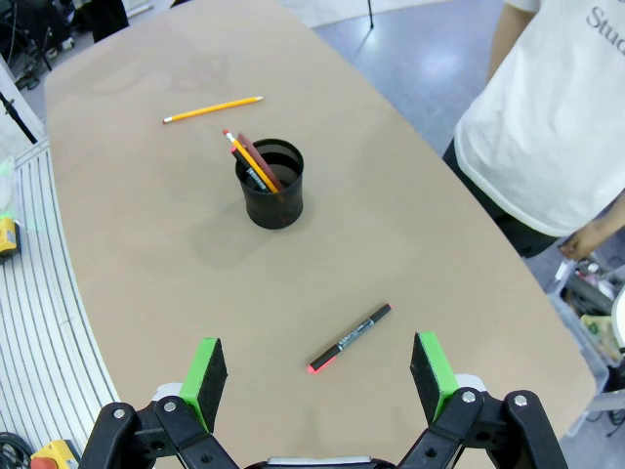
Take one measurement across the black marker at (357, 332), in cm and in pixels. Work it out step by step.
True size ~ 13.2 cm
Edges: (309, 371), (390, 306)
Size in pixels = sqrt((390 - 309)**2 + (371 - 306)**2) = 104 px
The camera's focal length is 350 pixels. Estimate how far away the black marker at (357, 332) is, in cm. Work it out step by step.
Depth = focal length * true size / size in pixels = 350 * 13.2 / 104 = 44.4 cm
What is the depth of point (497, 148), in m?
0.587
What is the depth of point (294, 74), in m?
0.617
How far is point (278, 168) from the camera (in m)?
0.474
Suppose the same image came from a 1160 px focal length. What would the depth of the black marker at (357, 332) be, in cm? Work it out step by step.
Depth = focal length * true size / size in pixels = 1160 * 13.2 / 104 = 147.2 cm
